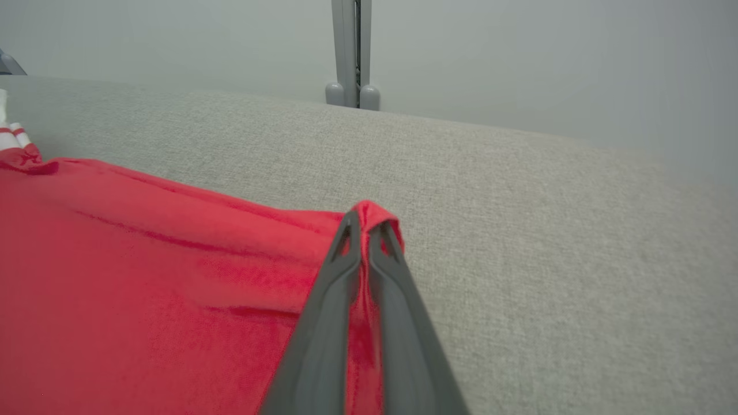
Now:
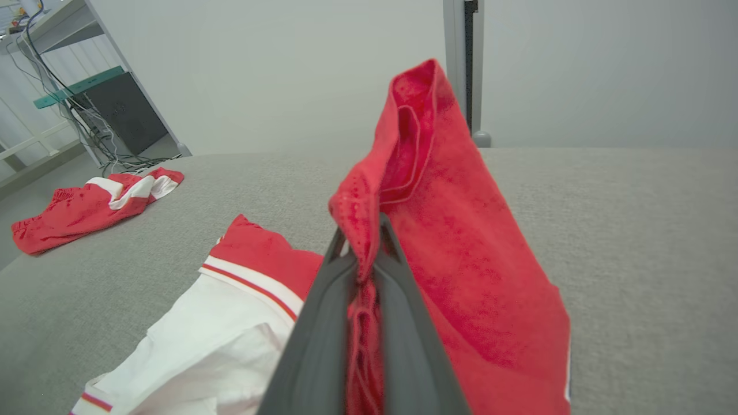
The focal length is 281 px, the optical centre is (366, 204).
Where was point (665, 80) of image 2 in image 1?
[545, 57]
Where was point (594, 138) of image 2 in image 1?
[475, 109]
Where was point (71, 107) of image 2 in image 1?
out of view
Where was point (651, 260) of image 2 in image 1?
[438, 274]
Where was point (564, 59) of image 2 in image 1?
[454, 15]
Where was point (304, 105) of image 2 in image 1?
[156, 18]
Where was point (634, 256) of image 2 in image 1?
[421, 267]
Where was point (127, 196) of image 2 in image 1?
out of view
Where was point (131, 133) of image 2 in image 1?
out of view
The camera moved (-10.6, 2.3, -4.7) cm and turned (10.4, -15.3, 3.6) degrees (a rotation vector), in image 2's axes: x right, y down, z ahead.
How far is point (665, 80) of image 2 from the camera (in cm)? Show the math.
Match in image 1: (545, 57)
Lens distortion: too large to triangulate
Depth ≈ 42.7 cm
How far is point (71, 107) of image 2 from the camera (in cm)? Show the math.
Match in image 1: out of view, so can't triangulate
Depth ≈ 163.1 cm
